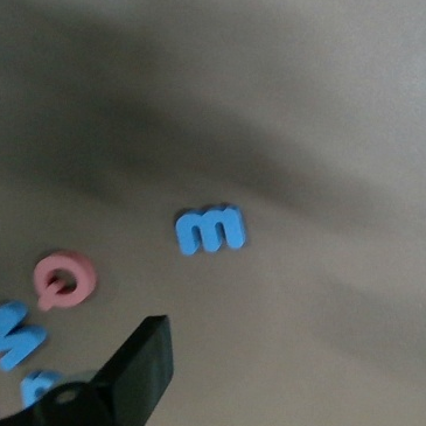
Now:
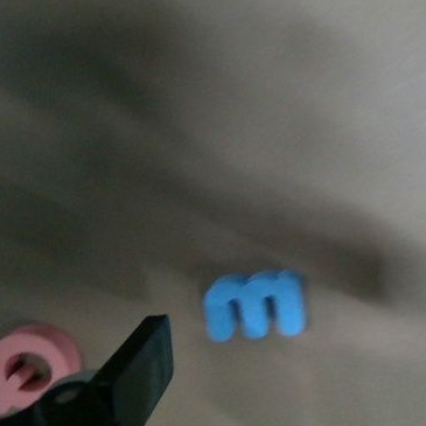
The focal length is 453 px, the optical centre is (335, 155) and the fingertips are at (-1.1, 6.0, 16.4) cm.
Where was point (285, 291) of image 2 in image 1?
[230, 218]
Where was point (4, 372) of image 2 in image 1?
[45, 282]
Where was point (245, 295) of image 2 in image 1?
[203, 223]
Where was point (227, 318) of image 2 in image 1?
[192, 239]
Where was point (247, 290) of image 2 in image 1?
[204, 219]
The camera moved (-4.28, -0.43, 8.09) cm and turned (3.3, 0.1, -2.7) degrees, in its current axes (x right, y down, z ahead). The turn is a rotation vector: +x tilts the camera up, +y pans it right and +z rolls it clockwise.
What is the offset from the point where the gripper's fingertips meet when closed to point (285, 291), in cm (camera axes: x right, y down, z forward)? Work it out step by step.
Match in image 1: (230, 218)
Lens distortion: small
Without the rotation = (230, 218) rotated by (-3.3, -0.1, 2.7) degrees = (225, 240)
Shift in x = 225 − 285 = -60 px
Pixels from centre = 225 − 335 = -110 px
Depth = (focal length × move right − pixels from centre × move ahead) ÷ shift = (453 × (-4.28) − (-110) × 8.09) ÷ (-60) = (-1938.84 − (-889.9)) ÷ (-60) = -1048.94 ÷ (-60) = 17.5 cm
Right of the camera = (x − centre x) × depth ÷ focal length = (285 − 335) × 17.5 ÷ 453 = -1.9 cm
Down from the camera = (y − centre y) × depth ÷ focal length = (291 − 155) × 17.5 ÷ 453 = 5.3 cm
Offset = (right, down, depth) − fingertips = (-1.9, 5.3, 17.5) − (-1.1, 6.0, 16.4) = (-0.8, -0.7, 1.1) cm
Between the fingers? maybe
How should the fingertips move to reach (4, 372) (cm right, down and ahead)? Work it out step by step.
Match in image 1: (45, 282)
Lens distortion: small
Without the rotation = (45, 282) rotated by (-3.3, -0.1, 2.7) degrees = (32, 297)
Shift in y = 297 − 372 = -75 px
Pixels from centre = 297 − 155 = 142 px
Depth = (focal length × move down − pixels from centre × move ahead) ÷ shift = (453 × (-0.43) − 142 × 8.09) ÷ (-75) = (-194.79 − 1148.78) ÷ (-75) = -1343.57 ÷ (-75) = 17.9 cm
Right of the camera ≈ -13.2 cm
Down from the camera ≈ 8.7 cm
Offset = (right, down, depth) − fingertips = (-13.2, 8.7, 17.9) − (-1.1, 6.0, 16.4) = (-12.1, 2.7, 1.5) cm
Between the fingers? no
